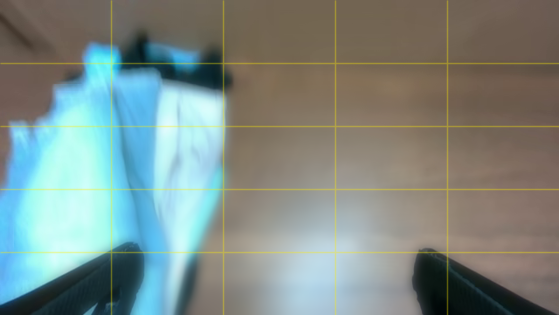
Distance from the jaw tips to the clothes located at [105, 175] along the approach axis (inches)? 10.8
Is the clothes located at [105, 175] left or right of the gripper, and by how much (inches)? 9.7 to the left
